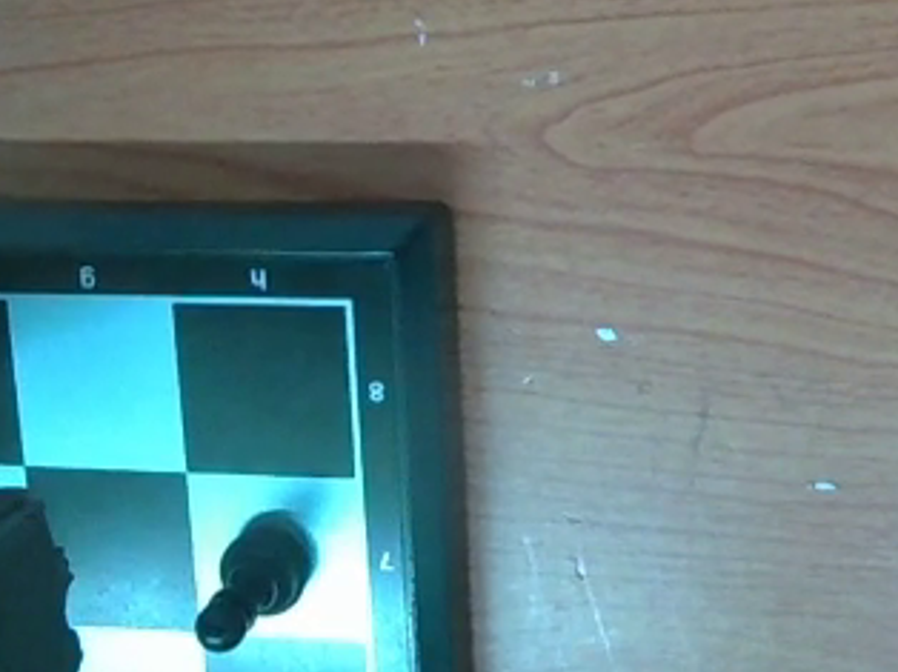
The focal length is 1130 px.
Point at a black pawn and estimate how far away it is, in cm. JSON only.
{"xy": [258, 581], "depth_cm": 19.2}
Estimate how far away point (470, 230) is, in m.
0.20
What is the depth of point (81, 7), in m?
0.21
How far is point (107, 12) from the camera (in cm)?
20.6
